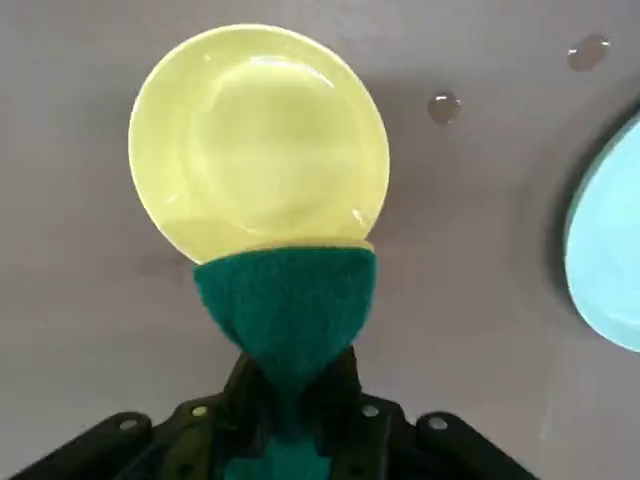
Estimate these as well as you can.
depth at the sponge near column 287, row 311 (inches): 5.0
distance camera to the dish near column 258, row 135 (inches): 8.1
dist the plate near column 609, row 251 to the sponge near column 287, row 311 (inches): 8.5
